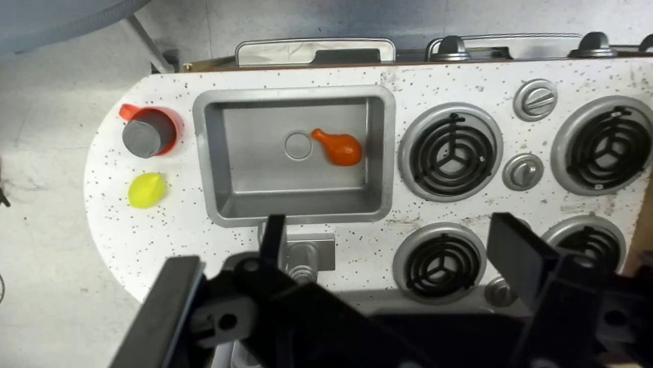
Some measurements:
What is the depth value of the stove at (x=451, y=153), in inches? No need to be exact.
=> 18 inches
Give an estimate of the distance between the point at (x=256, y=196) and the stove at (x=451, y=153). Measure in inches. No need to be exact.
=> 11 inches
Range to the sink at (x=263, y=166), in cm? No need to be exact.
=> 57 centimeters
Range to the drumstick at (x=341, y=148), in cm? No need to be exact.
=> 51 centimeters
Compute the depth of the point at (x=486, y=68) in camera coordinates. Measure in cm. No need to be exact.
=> 44 centimeters
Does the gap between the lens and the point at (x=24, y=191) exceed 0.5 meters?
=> yes
